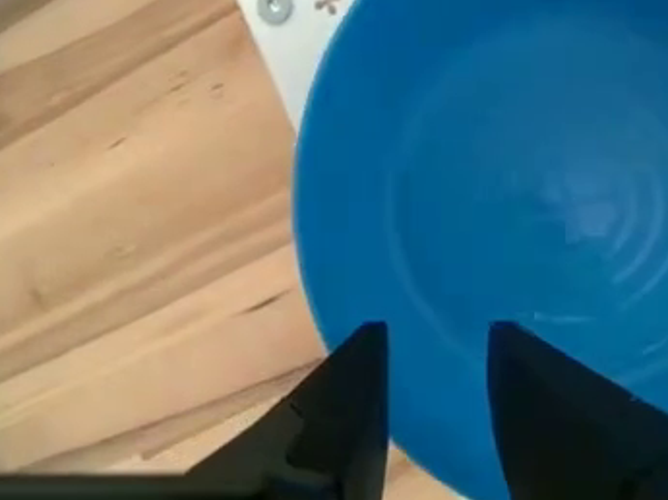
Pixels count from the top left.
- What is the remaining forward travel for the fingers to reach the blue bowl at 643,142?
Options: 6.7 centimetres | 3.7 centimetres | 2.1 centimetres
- 6.7 centimetres
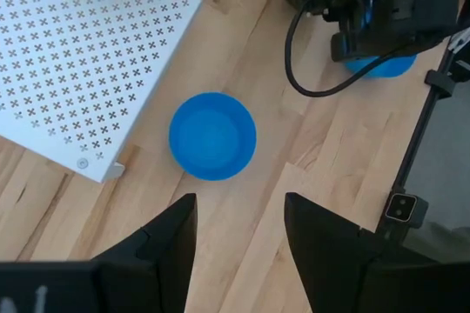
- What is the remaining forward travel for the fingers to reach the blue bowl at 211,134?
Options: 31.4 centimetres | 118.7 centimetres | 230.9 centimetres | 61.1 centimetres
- 31.4 centimetres
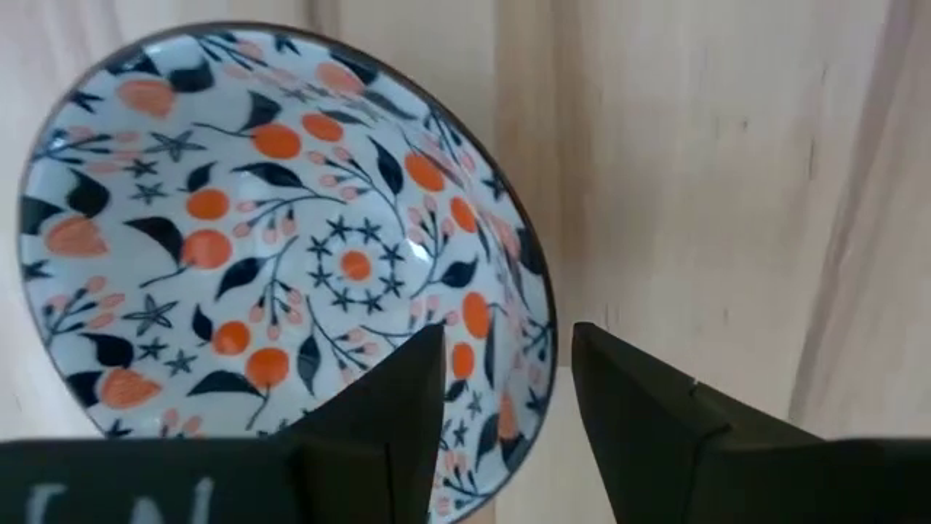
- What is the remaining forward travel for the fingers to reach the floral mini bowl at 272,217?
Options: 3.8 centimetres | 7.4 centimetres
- 3.8 centimetres
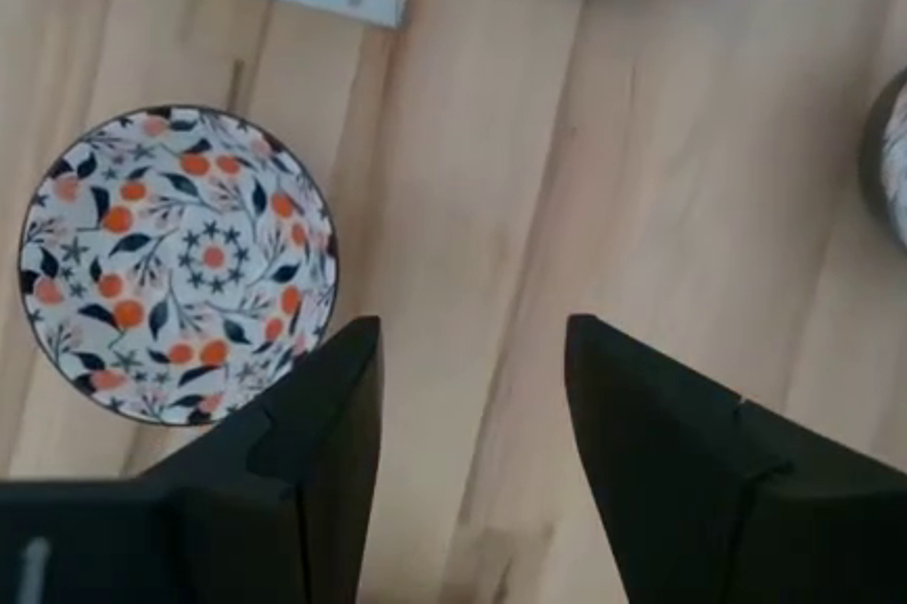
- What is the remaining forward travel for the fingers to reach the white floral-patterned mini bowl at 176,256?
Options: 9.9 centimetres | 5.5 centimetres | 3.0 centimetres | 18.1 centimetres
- 18.1 centimetres
